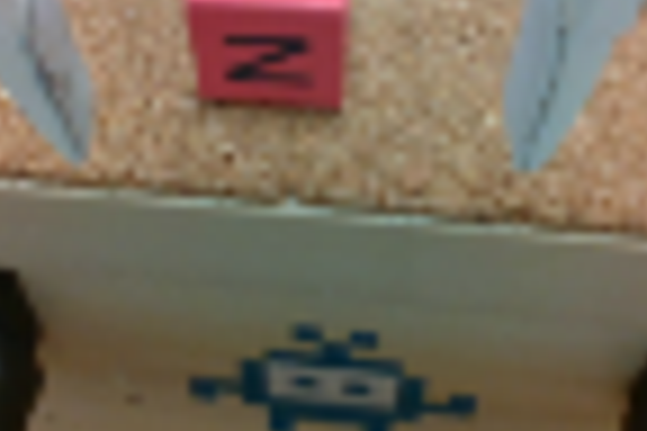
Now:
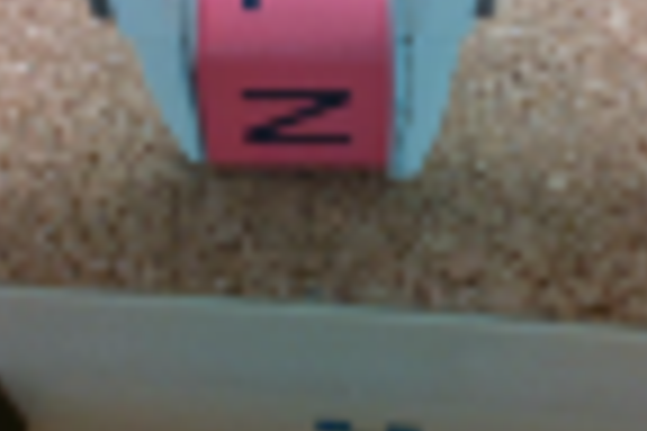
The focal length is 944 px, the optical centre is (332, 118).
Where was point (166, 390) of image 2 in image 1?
[165, 293]
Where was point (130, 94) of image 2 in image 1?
[145, 41]
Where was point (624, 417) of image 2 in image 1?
[544, 319]
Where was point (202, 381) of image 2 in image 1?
[197, 283]
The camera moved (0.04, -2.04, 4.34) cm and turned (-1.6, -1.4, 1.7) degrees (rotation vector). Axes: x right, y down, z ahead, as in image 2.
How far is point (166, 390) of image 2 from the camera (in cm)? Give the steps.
Same point in image 1: (165, 293)
Lens distortion: small
Corrected for the turn = (165, 293) rotated by (1.6, 1.4, -1.7) degrees = (194, 270)
Disparity in y = 270 - 390 = -120 px
Pixels from centre = 270 - 118 = 152 px
Depth = (focal length * move down - pixels from centre * move ahead) / disparity = (944 * (-2.04) - 152 * 4.34) / (-120) = (-1925.76 - 659.68) / (-120) = -2585.44 / (-120) = 21.5 cm
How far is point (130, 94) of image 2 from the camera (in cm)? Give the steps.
Same point in image 1: (145, 41)
Lens distortion: small
Corrected for the turn = (145, 41) rotated by (1.6, 1.4, -1.7) degrees = (166, 20)
Disparity in y = 20 - 94 = -74 px
Pixels from centre = 20 - 118 = -98 px
Depth = (focal length * move down - pixels from centre * move ahead) / disparity = (944 * (-2.04) - (-98) * 4.34) / (-74) = (-1925.76 - (-425.32)) / (-74) = -1500.44 / (-74) = 20.3 cm
